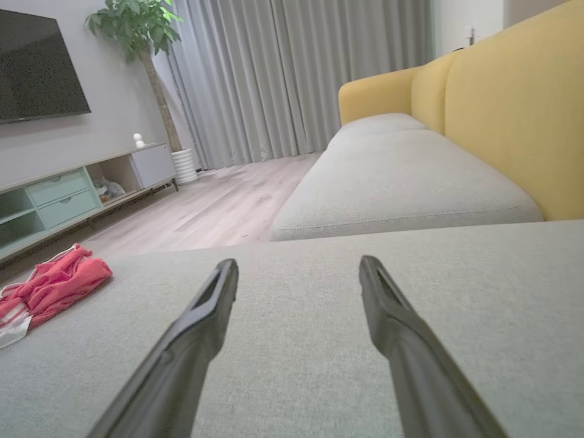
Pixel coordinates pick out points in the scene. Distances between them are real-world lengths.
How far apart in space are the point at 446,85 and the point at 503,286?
4.647 ft

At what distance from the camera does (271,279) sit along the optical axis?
1.196ft

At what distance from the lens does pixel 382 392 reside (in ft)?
0.646

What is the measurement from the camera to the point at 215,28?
11.714 feet

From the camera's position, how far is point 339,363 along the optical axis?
226 mm

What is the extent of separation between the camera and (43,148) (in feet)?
7.448

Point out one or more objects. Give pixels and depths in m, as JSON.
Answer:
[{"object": "garment", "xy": [25, 293], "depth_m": 0.409}]

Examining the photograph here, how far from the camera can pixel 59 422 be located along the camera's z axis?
0.232 m

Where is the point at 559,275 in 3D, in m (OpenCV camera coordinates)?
(0.251, 0.053, 0.269)

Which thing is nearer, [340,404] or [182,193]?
[340,404]

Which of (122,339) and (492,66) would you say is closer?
(122,339)

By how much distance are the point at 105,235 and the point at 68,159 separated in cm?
79.8

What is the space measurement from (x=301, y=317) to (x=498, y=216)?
469 millimetres

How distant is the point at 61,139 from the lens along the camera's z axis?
2.410m

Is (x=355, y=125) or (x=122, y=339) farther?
(x=355, y=125)

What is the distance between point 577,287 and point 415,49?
364.1 centimetres

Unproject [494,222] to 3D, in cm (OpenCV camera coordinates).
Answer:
(37.6, 0.6, 55.1)

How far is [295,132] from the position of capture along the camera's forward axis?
3799mm
